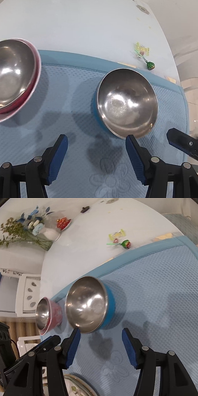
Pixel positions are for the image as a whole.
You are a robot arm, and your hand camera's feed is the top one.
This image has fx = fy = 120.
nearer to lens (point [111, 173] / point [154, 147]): point [111, 173]
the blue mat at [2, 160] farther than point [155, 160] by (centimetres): 5.3
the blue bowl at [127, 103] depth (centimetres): 19.6
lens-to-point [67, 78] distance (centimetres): 19.8
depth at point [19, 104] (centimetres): 11.4
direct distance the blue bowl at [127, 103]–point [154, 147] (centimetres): 12.6
